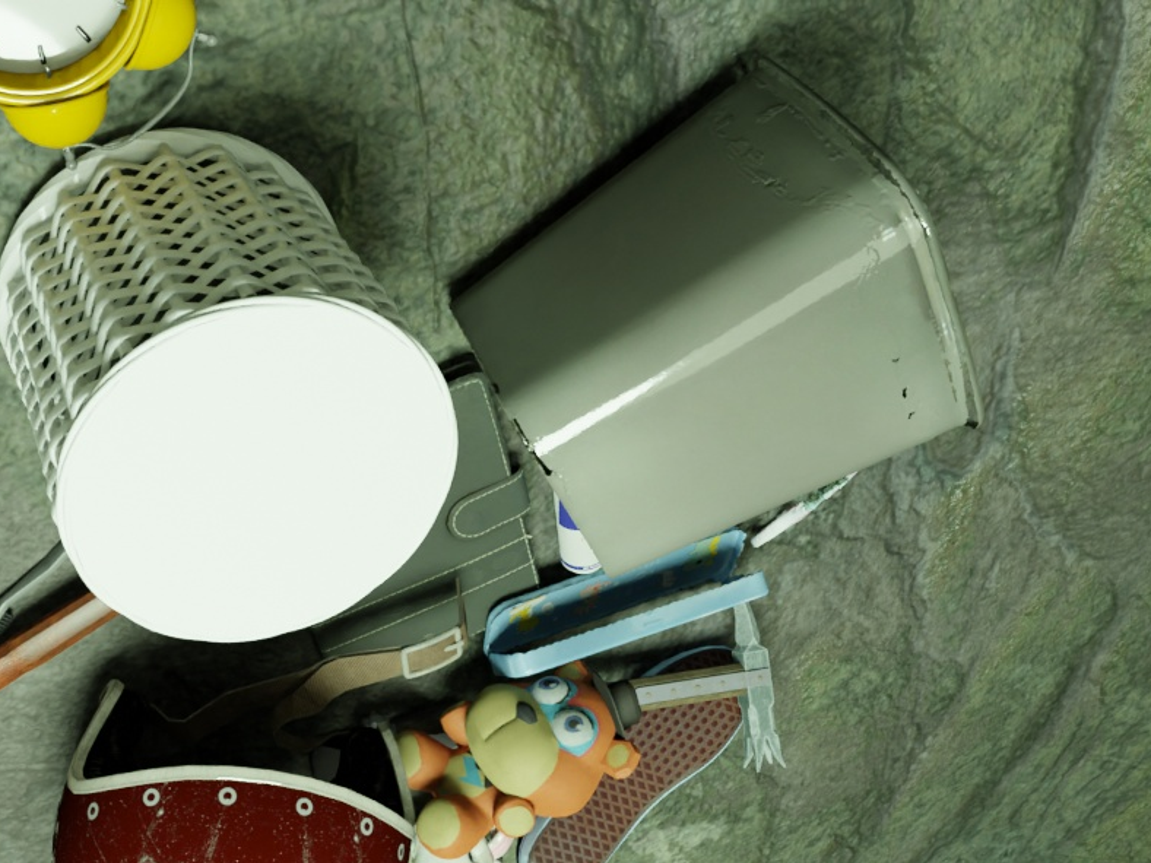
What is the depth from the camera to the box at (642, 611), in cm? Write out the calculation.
Opposite edges: (490, 662), (762, 574)
Real span across the line of sight ~ 20.3 cm
Span in pixels = sqrt((762 - 490)**2 + (662 - 574)**2) = 286 px
Focal length ~ 1340 px
Distance = focal length * real span / span in pixels = 1340 * 20.3 / 286 = 95.1 cm
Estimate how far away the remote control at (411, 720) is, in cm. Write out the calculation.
Opposite edges: (308, 758), (440, 722)
Real span across the line of sight ~ 10.0 cm
Span in pixels = sqrt((440 - 308)**2 + (758 - 722)**2) = 137 px
Distance = focal length * real span / span in pixels = 1340 * 10.0 / 137 = 97.8 cm
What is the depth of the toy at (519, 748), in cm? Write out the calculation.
Opposite edges: (417, 840), (636, 747)
Real span across the line of sight ~ 16.1 cm
Span in pixels = sqrt((636 - 417)**2 + (840 - 747)**2) = 238 px
Distance = focal length * real span / span in pixels = 1340 * 16.1 / 238 = 90.6 cm
